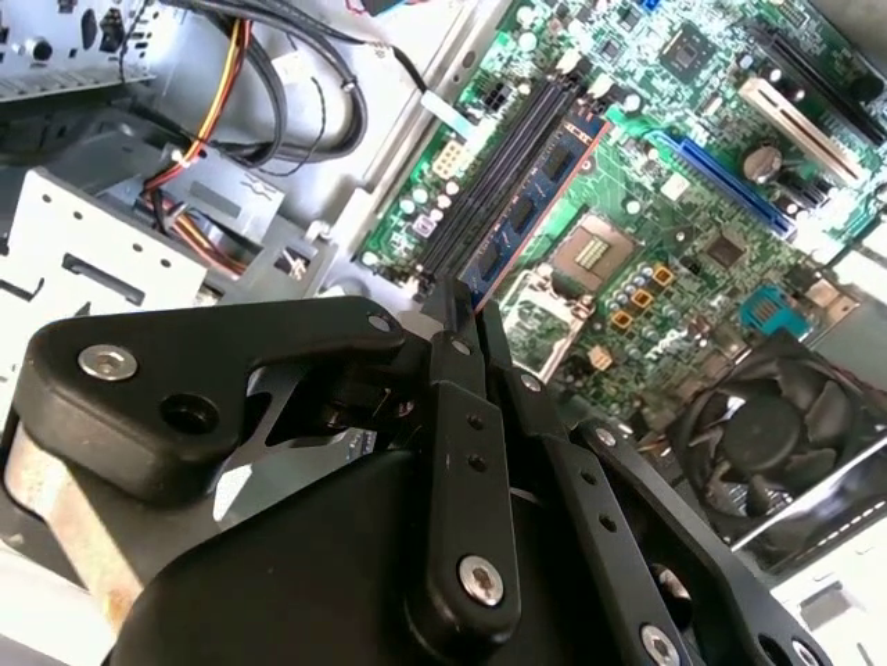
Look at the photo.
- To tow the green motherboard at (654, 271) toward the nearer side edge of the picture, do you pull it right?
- yes
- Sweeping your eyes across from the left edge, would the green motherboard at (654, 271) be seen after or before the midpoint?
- after
